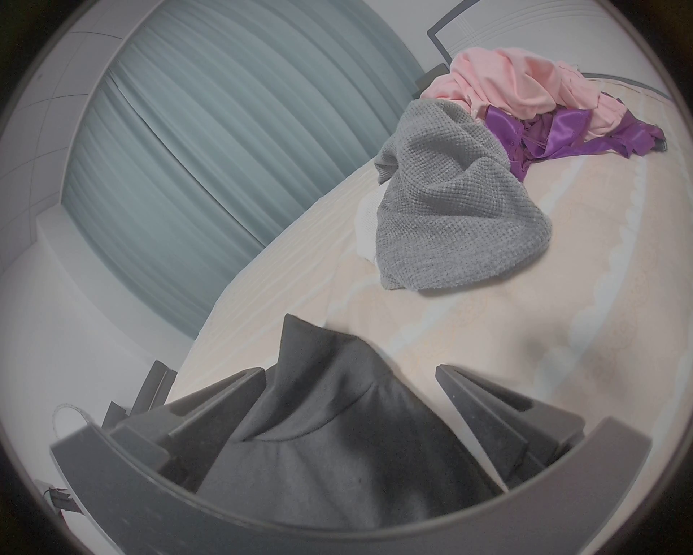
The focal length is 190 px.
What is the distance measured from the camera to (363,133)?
1.042 metres

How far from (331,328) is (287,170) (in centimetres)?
125.2

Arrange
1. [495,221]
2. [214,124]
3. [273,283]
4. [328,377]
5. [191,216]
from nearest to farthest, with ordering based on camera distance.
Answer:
[495,221], [328,377], [273,283], [214,124], [191,216]

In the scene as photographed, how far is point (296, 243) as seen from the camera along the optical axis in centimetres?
54.6

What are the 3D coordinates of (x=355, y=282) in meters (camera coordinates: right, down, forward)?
(0.009, 0.006, 0.206)

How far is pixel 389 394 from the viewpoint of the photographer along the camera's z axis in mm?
90

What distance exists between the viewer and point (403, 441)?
0.230 ft

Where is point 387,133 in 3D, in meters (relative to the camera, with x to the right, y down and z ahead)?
(0.274, -0.965, 1.062)

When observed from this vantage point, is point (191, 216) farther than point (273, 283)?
Yes

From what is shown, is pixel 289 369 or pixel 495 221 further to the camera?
pixel 289 369

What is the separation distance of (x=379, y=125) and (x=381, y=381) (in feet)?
4.650

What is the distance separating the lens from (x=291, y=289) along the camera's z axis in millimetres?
317

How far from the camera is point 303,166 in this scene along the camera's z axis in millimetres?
1106

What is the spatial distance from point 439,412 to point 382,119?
1469 mm

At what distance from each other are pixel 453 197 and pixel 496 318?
7.9 cm

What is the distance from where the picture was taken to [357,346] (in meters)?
0.125

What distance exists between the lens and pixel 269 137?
97.5cm

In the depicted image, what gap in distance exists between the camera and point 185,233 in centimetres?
122.0

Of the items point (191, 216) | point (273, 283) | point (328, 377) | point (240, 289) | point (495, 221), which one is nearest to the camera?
point (495, 221)

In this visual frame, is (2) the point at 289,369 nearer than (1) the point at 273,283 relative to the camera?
Yes

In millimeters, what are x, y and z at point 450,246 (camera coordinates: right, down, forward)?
(66, -19, 109)

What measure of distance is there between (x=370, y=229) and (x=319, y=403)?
0.166m

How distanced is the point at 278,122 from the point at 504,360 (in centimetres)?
142.4
